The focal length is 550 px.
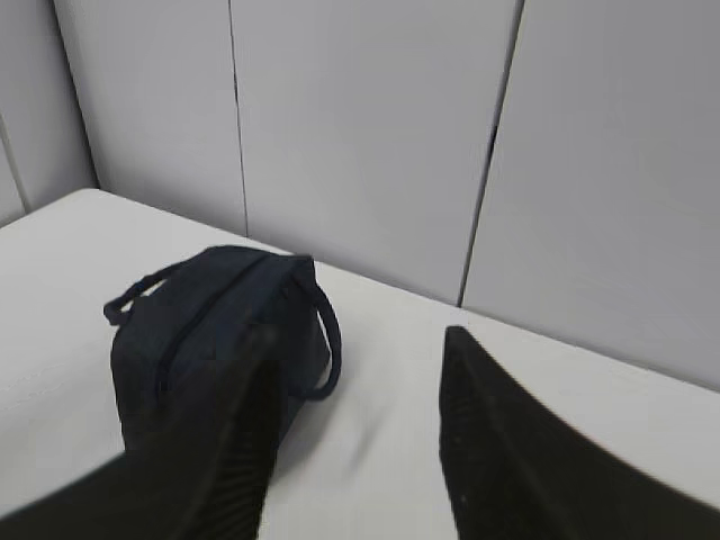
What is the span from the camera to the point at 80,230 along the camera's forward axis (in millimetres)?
928

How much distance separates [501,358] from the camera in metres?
0.73

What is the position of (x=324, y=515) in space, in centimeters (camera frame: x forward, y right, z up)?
(54.9, -3.7, -26.3)

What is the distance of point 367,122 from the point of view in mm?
734

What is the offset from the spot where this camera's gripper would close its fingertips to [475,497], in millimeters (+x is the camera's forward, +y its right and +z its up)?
(-31, 19, -15)

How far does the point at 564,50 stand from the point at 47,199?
36.41 inches

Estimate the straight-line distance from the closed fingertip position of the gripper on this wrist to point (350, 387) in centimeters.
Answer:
57.7

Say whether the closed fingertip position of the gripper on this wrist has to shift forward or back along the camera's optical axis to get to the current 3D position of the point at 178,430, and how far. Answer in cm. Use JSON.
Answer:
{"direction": "back", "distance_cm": 4.2}

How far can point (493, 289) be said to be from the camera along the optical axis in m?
0.78

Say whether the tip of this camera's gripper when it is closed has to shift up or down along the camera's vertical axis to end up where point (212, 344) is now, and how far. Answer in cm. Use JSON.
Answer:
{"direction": "down", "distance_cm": 5.4}

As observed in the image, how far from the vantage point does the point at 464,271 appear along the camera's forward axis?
30.98 inches

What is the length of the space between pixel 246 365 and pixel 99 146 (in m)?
1.12

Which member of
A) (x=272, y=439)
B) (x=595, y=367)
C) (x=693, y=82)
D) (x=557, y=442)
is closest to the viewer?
(x=557, y=442)

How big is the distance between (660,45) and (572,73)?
8.2 centimetres

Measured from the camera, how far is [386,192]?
78.2cm

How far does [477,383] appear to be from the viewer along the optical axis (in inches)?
3.64

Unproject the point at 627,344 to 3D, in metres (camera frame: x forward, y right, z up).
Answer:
(0.718, 0.342, -0.123)

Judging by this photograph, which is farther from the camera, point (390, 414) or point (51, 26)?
point (51, 26)

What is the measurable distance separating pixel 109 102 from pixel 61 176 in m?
0.18

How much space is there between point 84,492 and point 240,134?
2.782 feet

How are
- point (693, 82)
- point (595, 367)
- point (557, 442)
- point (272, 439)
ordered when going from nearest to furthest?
1. point (557, 442)
2. point (272, 439)
3. point (693, 82)
4. point (595, 367)

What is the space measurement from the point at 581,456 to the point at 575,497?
12 millimetres

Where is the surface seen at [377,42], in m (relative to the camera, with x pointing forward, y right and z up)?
(0.666, 0.018, 0.249)

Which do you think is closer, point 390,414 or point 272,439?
point 272,439

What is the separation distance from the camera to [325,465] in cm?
59.3

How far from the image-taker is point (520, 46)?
1.925ft

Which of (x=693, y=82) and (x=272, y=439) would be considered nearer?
(x=272, y=439)
